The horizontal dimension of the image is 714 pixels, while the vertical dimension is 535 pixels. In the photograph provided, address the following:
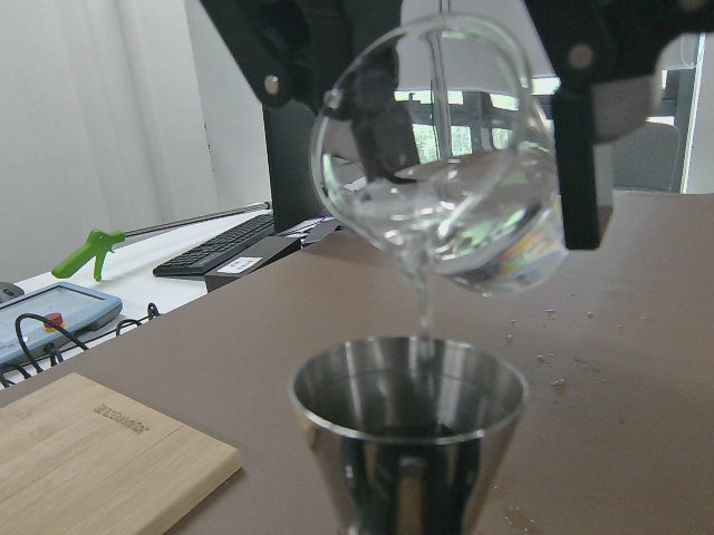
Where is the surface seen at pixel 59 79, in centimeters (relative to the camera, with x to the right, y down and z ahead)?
(-137.9, -88.4, 239.2)

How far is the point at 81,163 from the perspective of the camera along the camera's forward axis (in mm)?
2519

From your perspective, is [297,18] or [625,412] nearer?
[297,18]

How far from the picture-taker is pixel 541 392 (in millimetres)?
456

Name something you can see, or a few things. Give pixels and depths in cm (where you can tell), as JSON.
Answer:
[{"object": "jigger", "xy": [407, 407], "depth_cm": 12.5}, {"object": "glass cup", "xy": [446, 167]}]

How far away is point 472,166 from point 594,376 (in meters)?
0.430

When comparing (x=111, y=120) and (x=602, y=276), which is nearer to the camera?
(x=602, y=276)

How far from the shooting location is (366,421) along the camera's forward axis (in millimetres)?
122

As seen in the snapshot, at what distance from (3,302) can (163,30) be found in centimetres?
162.3

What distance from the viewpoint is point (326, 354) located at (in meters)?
0.118

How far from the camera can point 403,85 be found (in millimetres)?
108

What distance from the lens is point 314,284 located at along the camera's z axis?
0.741 meters

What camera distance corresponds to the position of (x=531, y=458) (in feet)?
1.249

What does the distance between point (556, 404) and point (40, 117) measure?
2615 millimetres

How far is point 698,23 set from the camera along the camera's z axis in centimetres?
8.4

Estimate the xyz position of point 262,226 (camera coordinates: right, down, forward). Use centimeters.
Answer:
(-24.6, -11.3, 134.4)

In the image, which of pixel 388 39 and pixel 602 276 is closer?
pixel 388 39

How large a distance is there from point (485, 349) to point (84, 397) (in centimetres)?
38.9
